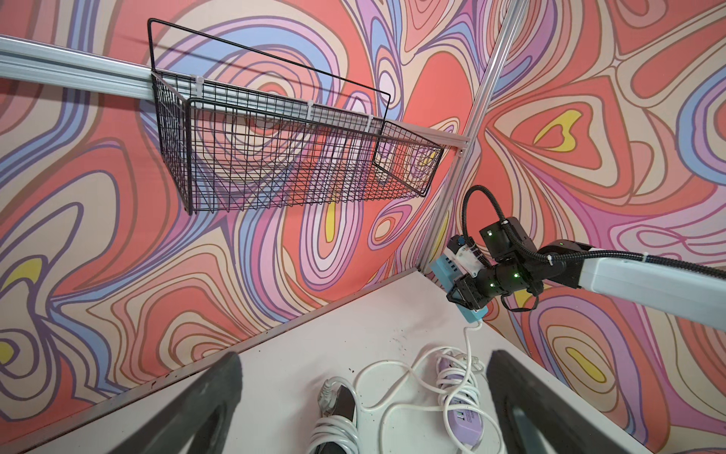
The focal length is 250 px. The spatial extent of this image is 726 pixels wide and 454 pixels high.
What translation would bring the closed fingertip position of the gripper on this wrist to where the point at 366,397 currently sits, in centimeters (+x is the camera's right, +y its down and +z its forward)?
(0.5, 26.7, 39.9)

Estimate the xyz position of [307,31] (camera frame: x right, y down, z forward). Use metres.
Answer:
(-0.090, -0.281, 0.396)

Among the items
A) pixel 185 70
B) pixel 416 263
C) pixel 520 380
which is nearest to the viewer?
pixel 520 380

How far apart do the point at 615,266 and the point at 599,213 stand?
30.4 centimetres

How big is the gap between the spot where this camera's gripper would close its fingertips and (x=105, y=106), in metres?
0.390

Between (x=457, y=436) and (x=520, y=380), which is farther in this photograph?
(x=457, y=436)

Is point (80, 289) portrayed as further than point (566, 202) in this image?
No

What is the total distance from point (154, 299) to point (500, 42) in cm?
96.5

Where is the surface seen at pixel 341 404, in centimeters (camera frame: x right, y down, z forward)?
(-3.9, 28.2, 42.3)

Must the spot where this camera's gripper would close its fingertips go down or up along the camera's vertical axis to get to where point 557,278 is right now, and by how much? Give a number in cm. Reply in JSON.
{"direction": "down", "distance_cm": 3.6}

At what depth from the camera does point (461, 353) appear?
60.8cm

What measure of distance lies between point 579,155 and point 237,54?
753mm

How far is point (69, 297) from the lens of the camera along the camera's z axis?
32.9cm

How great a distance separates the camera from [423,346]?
0.635 meters

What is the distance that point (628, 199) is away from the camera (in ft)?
1.853

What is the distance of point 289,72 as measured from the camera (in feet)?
1.329

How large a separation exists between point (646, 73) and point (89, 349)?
1.099 meters

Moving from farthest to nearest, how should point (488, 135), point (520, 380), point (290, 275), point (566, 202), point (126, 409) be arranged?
1. point (488, 135)
2. point (566, 202)
3. point (290, 275)
4. point (126, 409)
5. point (520, 380)

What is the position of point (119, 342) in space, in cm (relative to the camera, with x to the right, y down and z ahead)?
(-37.7, 17.1, 38.9)

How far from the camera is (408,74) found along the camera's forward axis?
565 mm

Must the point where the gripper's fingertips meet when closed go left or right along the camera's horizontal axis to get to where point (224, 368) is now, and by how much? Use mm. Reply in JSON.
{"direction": "left", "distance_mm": 48}

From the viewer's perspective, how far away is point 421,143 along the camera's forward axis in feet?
2.066

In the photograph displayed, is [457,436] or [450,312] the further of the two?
[450,312]

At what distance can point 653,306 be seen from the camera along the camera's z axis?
1.175 ft

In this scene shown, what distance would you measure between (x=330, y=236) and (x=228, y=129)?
314 millimetres

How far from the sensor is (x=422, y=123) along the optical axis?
66.4 centimetres

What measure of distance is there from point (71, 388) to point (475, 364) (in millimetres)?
746
